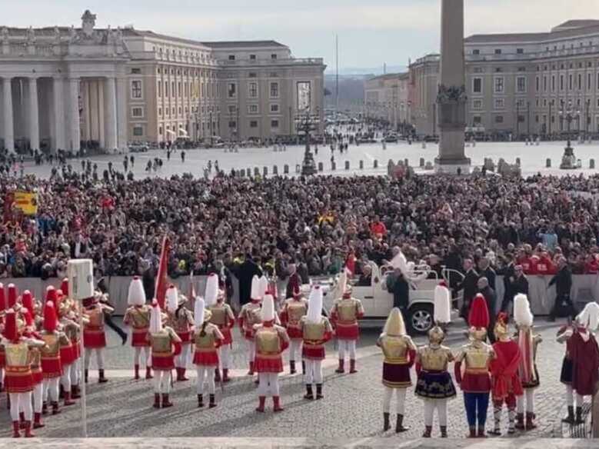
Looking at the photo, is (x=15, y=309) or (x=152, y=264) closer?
(x=15, y=309)

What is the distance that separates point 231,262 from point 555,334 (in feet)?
20.9

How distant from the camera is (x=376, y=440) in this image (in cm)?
999

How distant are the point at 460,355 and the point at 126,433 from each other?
387cm

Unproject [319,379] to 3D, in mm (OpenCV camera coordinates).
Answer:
(258, 2003, 13788)

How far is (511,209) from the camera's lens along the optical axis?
28.2 metres

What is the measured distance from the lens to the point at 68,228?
26788mm

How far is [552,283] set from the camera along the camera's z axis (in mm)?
19667

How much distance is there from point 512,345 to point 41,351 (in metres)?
5.54

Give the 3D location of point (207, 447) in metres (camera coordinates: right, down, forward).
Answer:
(-0.74, 1.79, 8.57)

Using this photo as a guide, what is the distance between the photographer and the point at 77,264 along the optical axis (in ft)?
39.2

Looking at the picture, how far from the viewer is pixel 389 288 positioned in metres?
18.0

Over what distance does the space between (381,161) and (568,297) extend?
52.8 metres

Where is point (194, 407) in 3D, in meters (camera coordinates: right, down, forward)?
(-1.31, 2.30, 13.35)

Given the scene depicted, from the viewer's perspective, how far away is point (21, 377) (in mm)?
12015

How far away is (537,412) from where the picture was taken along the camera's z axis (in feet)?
42.0

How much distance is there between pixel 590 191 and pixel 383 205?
8.62 m

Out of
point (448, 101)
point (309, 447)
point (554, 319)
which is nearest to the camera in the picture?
point (309, 447)

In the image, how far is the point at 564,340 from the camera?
39.8ft

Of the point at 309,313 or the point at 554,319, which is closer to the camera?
the point at 309,313

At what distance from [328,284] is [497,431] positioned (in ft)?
26.9

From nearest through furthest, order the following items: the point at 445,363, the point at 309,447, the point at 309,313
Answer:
the point at 309,447 → the point at 445,363 → the point at 309,313
